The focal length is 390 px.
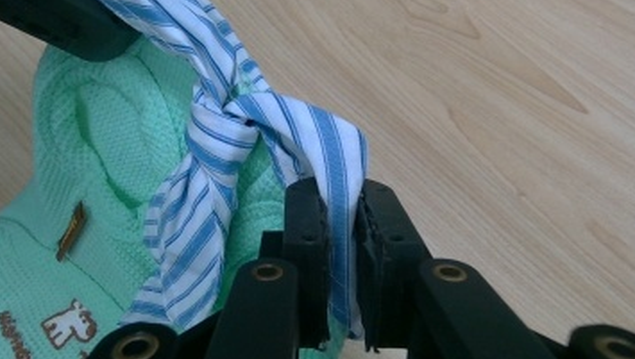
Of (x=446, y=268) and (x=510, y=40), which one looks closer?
(x=446, y=268)

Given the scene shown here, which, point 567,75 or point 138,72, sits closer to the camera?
point 138,72

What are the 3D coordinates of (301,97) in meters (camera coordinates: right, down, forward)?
(-0.009, -0.046, 0.218)

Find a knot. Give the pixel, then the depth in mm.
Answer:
(222, 116), 87 mm

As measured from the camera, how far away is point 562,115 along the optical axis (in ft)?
0.707

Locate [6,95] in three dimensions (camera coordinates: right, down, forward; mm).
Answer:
(-180, -49, 218)

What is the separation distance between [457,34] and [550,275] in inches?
5.55

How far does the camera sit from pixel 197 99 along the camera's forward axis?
0.294 ft

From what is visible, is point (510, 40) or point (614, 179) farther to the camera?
point (510, 40)

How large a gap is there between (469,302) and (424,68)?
0.609ft

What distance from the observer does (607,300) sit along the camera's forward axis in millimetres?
187

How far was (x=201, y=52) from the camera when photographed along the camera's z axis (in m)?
0.088

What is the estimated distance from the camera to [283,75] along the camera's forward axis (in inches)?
8.75

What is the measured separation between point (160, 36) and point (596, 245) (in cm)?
21.4

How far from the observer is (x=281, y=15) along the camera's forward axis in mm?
235

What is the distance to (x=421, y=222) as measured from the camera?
198mm

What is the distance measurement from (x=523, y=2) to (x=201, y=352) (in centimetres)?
26.3

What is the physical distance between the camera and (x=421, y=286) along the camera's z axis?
0.223 feet
